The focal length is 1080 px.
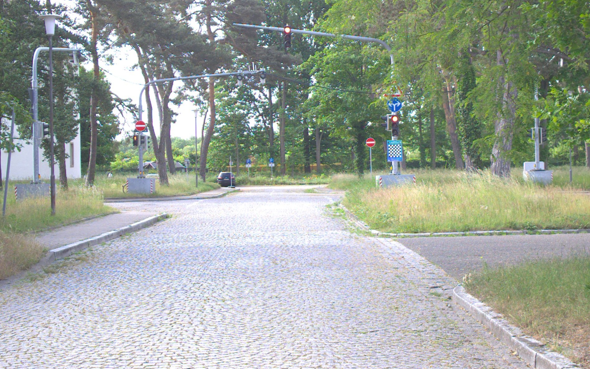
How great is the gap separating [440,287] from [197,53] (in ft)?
172

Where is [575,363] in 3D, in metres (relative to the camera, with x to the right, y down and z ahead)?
(2.05, 1.30, 7.91)

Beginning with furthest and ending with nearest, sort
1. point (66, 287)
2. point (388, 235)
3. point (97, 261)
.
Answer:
1. point (388, 235)
2. point (97, 261)
3. point (66, 287)

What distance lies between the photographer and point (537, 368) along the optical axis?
860cm

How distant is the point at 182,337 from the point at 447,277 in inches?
260

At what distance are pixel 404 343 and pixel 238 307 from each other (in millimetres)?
2738

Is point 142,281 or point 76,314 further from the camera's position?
point 142,281

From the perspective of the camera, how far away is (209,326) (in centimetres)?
1037

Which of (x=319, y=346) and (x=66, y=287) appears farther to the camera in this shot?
(x=66, y=287)

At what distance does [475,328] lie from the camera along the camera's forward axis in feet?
35.0

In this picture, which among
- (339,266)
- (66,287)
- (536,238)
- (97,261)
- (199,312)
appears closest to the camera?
(199,312)

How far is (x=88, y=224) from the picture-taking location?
92.9ft

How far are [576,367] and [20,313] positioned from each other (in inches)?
262

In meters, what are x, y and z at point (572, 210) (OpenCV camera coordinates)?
(6.49, 0.61, 25.25)

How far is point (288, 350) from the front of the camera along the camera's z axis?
9029 millimetres

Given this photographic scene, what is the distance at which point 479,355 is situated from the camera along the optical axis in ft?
30.2

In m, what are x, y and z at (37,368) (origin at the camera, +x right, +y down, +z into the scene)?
(-2.03, 1.44, 8.52)

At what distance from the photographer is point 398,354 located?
8908mm

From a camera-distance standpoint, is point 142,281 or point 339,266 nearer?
point 142,281

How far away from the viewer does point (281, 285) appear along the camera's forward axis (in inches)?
554

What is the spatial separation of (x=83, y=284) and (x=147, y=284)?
3.46 ft

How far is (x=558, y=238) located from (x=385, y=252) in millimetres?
4519

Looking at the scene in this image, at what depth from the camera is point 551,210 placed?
25.2 m
